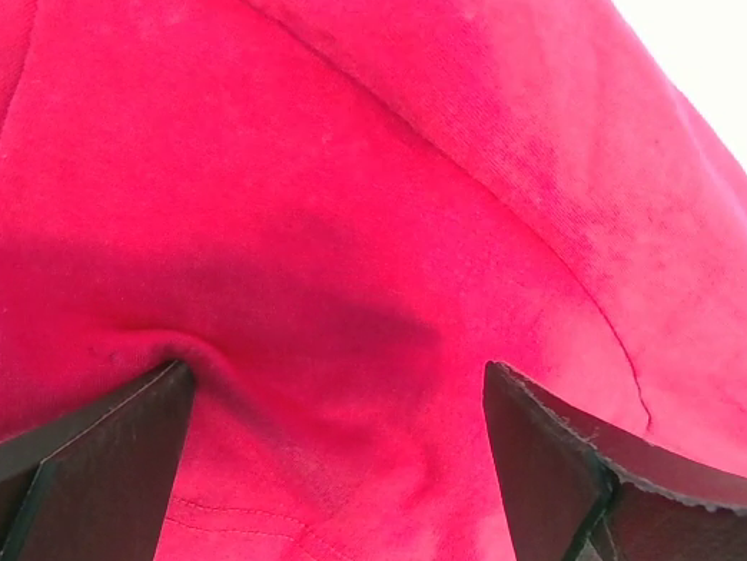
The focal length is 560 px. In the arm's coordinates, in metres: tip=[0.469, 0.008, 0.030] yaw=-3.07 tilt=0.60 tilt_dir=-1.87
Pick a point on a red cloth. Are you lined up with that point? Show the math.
Red cloth: pixel (335, 168)
Spot straight below the gripper: (332, 366)
Error right in the picture ~ 0.001 m
Error up in the picture ~ 0.053 m
Picture right, in the arm's axes = (cos(yaw), sin(yaw)) = (cos(-3.07), sin(-3.07)) = (-0.997, -0.072)
Picture up, in the arm's axes = (-sin(yaw), cos(yaw)) = (0.072, -0.997)
Move = error right * picture right + error up * picture up = 0.001 * (-0.997, -0.072) + 0.053 * (0.072, -0.997) = (0.003, -0.053) m
Target = tip + move = (0.469, 0.008) + (0.003, -0.053) = (0.472, -0.045) m
Length of the move = sqrt(0.003**2 + (-0.053)**2) = 0.053 m
Lined up (within 0.02 m)? 0.053 >= 0.02, so no
